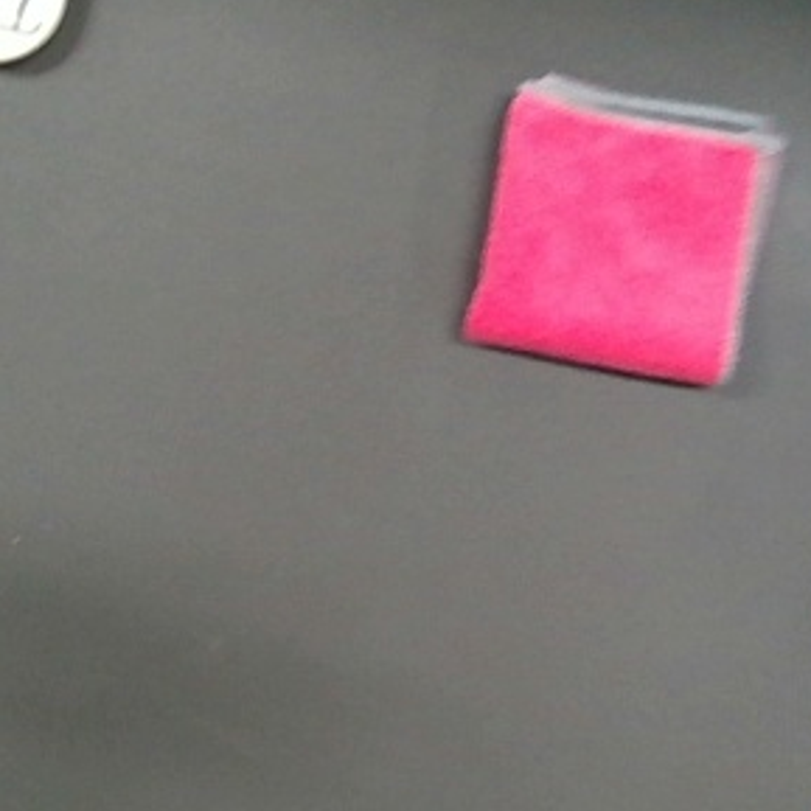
Check whether the width of the folded pink cloth at (618, 228) is under 0.06 meters. Answer: No
Work out how far the folded pink cloth at (618, 228) is from the camera's viewpoint. Use metres. Answer: 0.483
